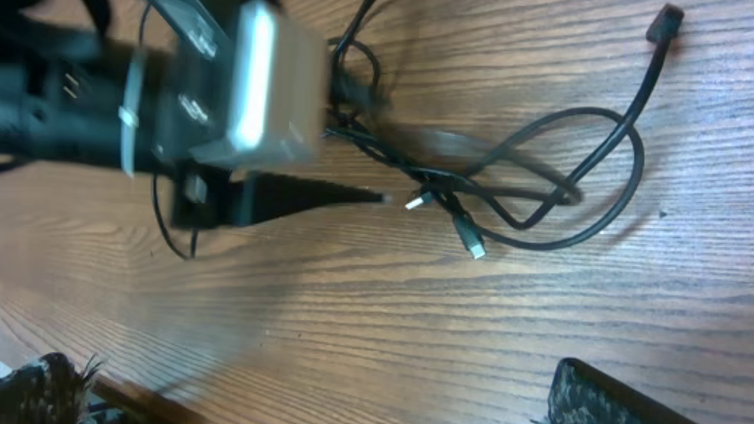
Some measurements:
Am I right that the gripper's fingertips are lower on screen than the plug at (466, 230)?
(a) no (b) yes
b
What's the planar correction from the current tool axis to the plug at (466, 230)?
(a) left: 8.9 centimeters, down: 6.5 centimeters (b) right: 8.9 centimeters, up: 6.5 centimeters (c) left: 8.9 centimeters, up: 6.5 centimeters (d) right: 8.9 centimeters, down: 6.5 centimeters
d
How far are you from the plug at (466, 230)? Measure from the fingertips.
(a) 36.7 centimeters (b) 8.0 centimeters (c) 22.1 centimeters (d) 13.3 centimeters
c
